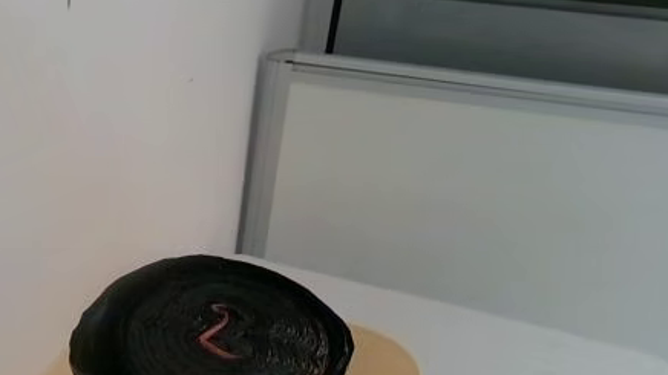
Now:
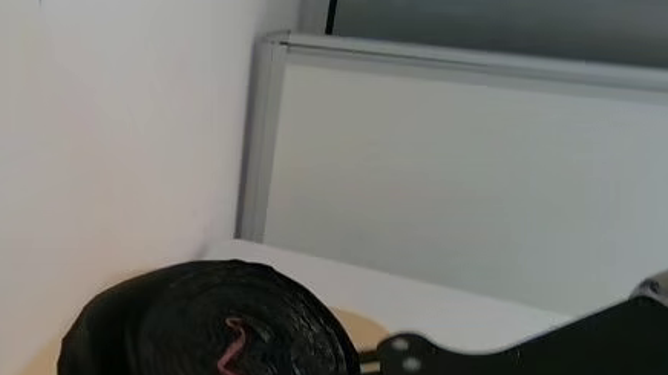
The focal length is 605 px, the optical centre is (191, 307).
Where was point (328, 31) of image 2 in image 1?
[329, 51]
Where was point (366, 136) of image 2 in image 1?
[369, 154]
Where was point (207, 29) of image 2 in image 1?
[217, 46]
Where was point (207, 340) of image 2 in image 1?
moved
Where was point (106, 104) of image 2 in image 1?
[123, 117]
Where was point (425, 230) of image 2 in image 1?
[425, 247]
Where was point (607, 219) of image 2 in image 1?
[604, 238]
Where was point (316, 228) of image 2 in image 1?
[317, 245]
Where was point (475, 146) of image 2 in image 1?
[476, 165]
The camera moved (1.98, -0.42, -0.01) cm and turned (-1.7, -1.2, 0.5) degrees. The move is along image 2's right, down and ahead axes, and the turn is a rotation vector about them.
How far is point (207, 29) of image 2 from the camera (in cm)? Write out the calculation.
In image 1: (217, 46)
Lens distortion: small
Corrected for the turn = (217, 46) rotated by (1.7, 1.2, -0.5) degrees = (228, 24)
Disparity in x = 228 - 207 = 21 px
Pixels from centre = 228 - 191 = 37 px
Depth = (focal length * move right - pixels from centre * move ahead) / disparity = (605 * 1.98 - 37 * (-0.01)) / 21 = (1197.9 - (-0.37)) / 21 = 1198.27 / 21 = 57.1 cm
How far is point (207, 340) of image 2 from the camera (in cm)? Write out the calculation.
In image 1: it moved, so can't triangulate
Depth by eye ~ 12.5 cm
